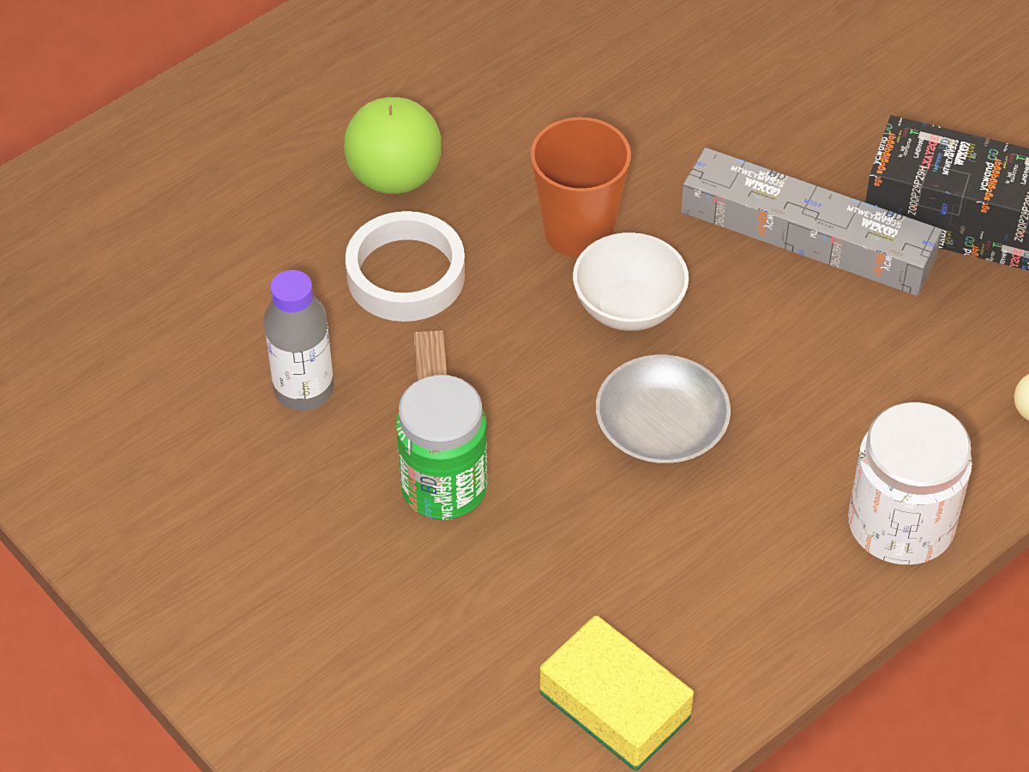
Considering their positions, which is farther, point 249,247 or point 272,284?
point 249,247

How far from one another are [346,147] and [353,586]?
0.397 m

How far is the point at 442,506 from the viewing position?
1.778m

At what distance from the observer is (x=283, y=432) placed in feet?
6.065

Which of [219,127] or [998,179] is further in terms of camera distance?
[219,127]

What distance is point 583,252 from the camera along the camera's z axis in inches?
75.15

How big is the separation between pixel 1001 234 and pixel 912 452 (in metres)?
0.292

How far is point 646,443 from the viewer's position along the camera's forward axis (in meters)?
1.836

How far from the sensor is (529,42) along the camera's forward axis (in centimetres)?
210.1

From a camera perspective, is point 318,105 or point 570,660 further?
point 318,105

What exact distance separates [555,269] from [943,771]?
3.378 ft

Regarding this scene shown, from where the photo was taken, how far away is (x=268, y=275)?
6.375ft

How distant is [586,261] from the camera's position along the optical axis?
1.913 m

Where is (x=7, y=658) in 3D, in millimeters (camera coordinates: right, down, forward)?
(-590, 317, 2802)

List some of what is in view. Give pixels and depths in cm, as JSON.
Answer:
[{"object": "sponge", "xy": [616, 692], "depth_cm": 166.7}]

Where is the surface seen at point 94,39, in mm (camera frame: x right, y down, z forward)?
(-595, -491, 3413)

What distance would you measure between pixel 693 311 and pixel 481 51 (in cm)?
33.9

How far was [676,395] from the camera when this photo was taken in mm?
1863
